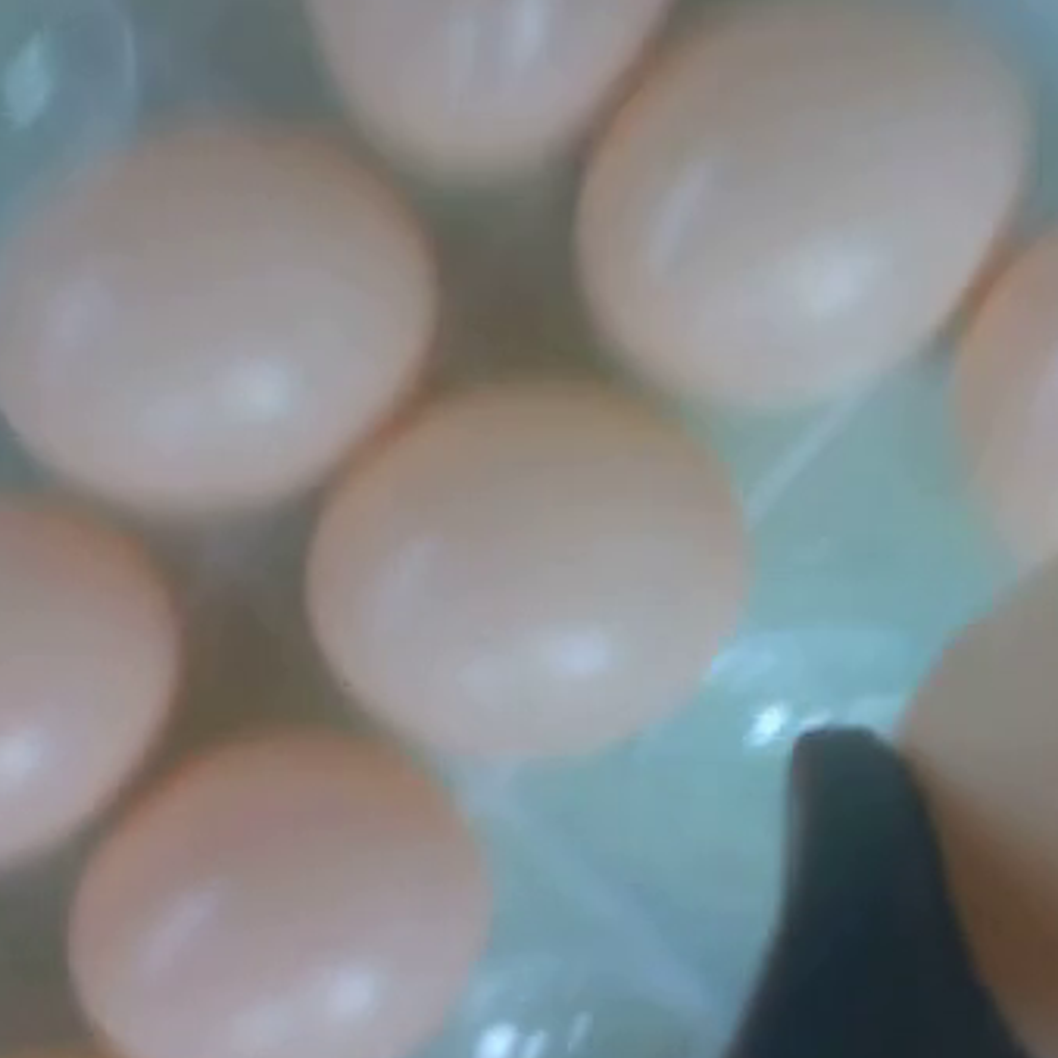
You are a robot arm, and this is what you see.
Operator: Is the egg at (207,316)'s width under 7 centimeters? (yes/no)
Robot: Yes.
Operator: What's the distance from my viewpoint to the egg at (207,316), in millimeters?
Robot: 217 millimeters.
